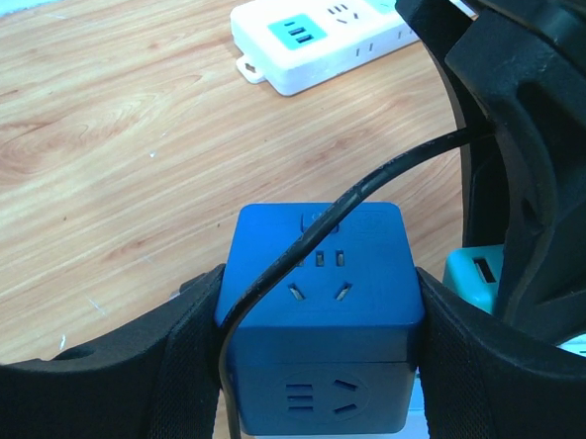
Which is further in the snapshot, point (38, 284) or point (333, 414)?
point (38, 284)

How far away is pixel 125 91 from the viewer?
32.3 centimetres

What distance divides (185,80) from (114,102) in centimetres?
5.3

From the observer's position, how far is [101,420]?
6.3 centimetres

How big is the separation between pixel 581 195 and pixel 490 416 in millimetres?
49

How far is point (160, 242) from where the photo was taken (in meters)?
0.256

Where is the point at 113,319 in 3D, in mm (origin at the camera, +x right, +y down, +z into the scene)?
(-94, 53, 232)

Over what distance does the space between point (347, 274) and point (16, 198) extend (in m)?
0.239

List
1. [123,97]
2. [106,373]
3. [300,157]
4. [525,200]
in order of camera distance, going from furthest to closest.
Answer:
[123,97]
[300,157]
[525,200]
[106,373]

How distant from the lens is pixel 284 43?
1.001 feet

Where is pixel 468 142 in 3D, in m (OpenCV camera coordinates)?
(0.053, -0.023, 0.124)

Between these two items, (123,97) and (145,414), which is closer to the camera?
(145,414)

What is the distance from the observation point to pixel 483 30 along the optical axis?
0.244 ft

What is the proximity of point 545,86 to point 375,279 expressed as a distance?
7.3cm

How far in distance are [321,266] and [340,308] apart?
0.056 feet

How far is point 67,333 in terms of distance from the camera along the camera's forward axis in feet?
0.752

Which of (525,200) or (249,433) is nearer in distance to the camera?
(525,200)

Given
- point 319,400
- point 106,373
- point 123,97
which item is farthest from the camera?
point 123,97

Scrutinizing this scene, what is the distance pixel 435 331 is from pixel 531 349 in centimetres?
4.1

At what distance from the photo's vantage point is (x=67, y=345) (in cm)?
22.6

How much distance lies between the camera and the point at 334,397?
12.5 cm

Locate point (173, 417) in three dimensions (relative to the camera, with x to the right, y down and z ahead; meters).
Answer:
(-0.025, 0.041, 0.090)

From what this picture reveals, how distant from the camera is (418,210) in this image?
265 millimetres
